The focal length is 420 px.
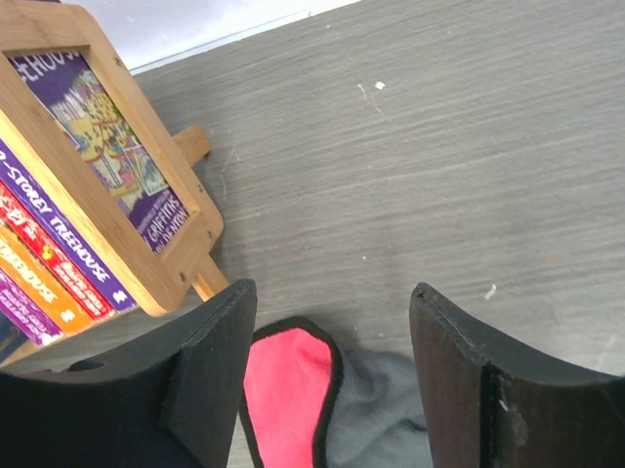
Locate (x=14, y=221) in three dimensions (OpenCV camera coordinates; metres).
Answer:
(-0.172, -0.007, 0.254)

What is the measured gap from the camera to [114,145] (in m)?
0.313

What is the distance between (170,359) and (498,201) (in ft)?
0.980

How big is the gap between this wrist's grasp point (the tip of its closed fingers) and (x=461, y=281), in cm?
19.7

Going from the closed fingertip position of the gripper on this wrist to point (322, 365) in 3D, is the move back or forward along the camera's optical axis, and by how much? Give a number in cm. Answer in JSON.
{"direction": "forward", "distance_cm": 17.2}

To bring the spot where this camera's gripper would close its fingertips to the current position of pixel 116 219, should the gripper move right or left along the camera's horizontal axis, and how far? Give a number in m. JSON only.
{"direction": "left", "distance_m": 0.125}

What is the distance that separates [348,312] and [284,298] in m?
0.058

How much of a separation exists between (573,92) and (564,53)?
0.037 m

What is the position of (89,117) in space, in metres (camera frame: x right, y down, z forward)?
(-0.153, -0.080, 0.300)

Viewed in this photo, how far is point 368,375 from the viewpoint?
30.4 centimetres

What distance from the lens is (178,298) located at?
288mm

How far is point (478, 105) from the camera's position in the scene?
0.348 m

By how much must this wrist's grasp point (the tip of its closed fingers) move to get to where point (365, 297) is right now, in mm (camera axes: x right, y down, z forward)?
(37, 31, 189)

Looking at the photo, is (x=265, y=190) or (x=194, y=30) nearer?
(x=265, y=190)

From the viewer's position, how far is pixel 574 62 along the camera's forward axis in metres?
0.327

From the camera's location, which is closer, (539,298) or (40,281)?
(40,281)

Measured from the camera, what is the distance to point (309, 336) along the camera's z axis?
0.317 m

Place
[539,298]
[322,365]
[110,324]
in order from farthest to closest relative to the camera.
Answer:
[110,324] → [322,365] → [539,298]

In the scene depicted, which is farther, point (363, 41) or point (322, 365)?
point (363, 41)

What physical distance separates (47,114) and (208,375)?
8.73 inches

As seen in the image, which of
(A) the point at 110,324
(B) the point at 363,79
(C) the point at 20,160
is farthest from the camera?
(A) the point at 110,324

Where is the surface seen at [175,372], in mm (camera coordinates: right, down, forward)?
(-25, 26, 79)

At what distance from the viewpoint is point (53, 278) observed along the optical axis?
10.55 inches

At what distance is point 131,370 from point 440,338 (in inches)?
2.78

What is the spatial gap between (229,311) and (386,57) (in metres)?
0.348

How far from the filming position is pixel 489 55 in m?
0.356

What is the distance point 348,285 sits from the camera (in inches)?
13.62
